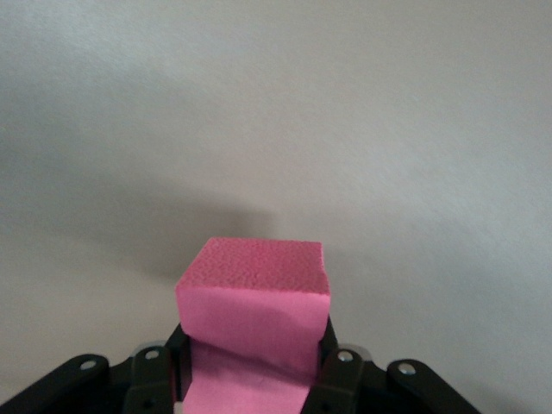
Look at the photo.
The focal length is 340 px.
I'm trying to tell which is farther from the camera, the surface at (480,159) or the pinkish-red cube at pixel (255,298).
The surface at (480,159).
So how far away from us is the surface at (507,109) in this picture?
Roughly 8.9 inches.
Need the closer of the surface at (150,78) and the surface at (335,297) to the camera.
The surface at (150,78).
